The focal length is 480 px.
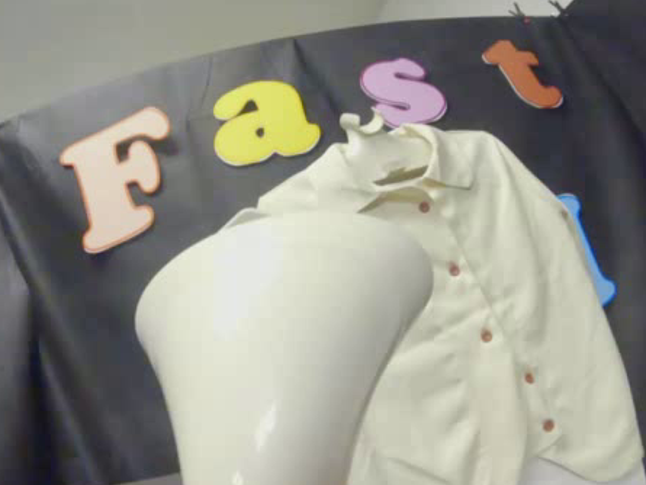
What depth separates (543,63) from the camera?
1269mm

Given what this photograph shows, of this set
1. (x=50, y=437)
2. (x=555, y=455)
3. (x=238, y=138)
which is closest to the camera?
(x=555, y=455)

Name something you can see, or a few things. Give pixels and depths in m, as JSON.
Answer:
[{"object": "shirt", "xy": [492, 340], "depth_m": 0.557}, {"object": "garment steamer", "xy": [275, 398], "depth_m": 0.104}]

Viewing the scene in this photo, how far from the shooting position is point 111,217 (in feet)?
3.086

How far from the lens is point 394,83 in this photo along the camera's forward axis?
1.184 m

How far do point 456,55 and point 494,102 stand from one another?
0.208 meters

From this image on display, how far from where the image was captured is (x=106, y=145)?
1016 millimetres

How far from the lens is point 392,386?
52.2cm

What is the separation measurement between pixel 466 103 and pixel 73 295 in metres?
1.085

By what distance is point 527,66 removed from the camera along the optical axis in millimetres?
1245

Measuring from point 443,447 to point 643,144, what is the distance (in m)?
1.185

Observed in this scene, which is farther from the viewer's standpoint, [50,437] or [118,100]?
[118,100]

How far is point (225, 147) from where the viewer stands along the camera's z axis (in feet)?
3.389

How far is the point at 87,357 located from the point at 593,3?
1.834 m

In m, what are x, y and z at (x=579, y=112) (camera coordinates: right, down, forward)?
(0.739, -0.447, 1.182)

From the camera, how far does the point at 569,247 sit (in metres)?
0.647

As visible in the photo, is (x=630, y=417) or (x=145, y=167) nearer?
(x=630, y=417)

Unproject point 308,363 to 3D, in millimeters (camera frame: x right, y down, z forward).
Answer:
(-3, 33, 109)
